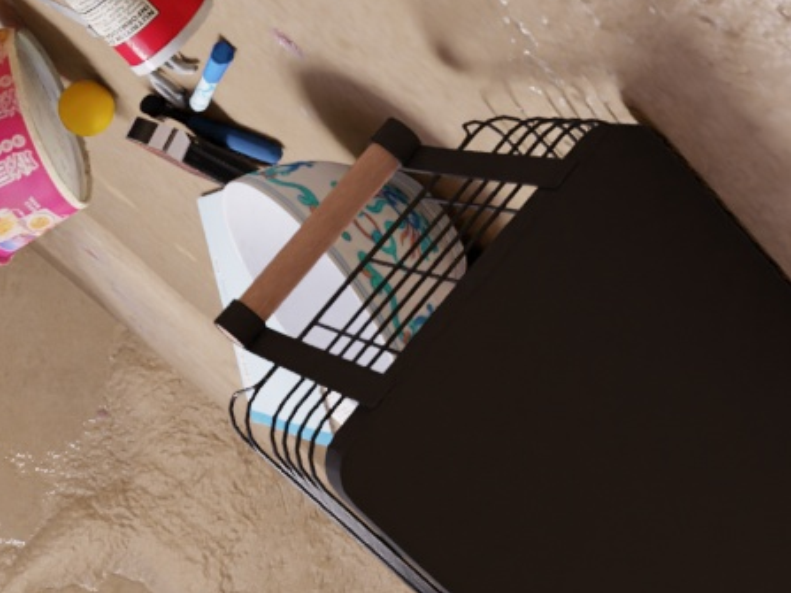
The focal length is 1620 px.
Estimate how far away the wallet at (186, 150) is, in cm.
102.7
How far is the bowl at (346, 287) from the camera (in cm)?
80.7
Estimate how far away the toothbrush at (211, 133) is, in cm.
99.9
